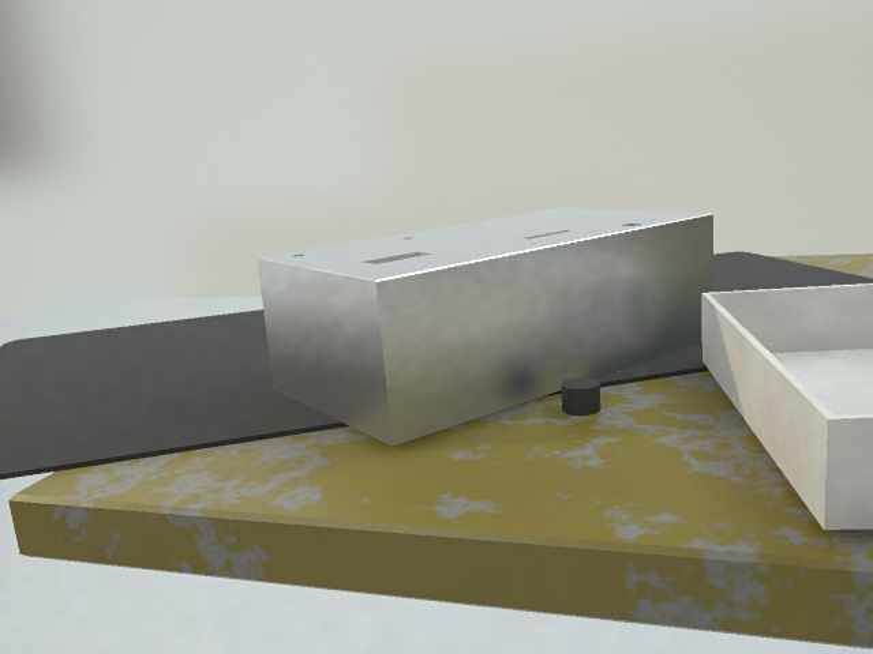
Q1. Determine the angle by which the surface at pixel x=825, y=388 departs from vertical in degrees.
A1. 90 deg

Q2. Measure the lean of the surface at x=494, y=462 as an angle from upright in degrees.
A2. 90 deg

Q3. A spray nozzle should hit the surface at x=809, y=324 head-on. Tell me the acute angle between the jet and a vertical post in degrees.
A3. 90 deg

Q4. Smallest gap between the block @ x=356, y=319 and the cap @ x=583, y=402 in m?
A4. 0.013 metres

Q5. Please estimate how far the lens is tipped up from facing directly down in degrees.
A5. 77 deg

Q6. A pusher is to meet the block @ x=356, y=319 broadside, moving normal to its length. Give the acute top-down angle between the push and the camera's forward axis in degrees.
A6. 36 deg

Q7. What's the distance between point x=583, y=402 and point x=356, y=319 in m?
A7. 0.105 metres

